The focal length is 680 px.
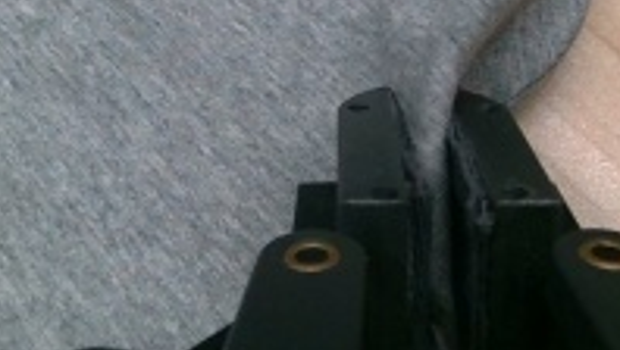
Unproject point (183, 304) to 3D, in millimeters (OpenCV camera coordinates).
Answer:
(-16, 16, 90)

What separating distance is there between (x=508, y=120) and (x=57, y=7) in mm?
72

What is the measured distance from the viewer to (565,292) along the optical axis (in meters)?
0.06

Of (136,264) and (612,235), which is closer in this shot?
(612,235)

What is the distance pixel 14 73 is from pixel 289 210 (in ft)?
0.16

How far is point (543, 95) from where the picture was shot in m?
0.11

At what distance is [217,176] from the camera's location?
0.312 feet

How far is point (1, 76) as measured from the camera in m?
0.10

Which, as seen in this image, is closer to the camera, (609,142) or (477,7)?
(477,7)

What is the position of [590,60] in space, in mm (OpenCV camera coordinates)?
(49, -20, 114)

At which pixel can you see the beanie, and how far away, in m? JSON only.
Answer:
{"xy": [86, 7], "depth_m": 0.107}

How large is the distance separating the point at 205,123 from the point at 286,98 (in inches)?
0.47

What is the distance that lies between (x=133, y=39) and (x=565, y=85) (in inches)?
2.73

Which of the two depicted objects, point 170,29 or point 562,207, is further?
point 170,29

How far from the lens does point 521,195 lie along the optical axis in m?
0.07

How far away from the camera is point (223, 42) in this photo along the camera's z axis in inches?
3.98

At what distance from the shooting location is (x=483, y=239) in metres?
0.07

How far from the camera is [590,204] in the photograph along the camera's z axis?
0.353 ft
